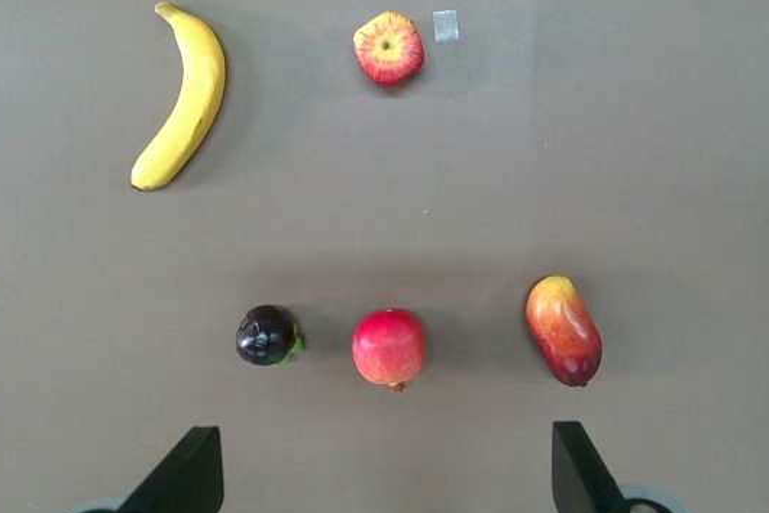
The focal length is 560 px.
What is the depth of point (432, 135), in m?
0.589
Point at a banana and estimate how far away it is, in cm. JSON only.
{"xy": [183, 96], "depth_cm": 55.4}
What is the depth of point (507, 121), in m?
0.586
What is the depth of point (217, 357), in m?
0.634
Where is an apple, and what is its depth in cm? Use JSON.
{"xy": [391, 48], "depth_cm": 52.3}
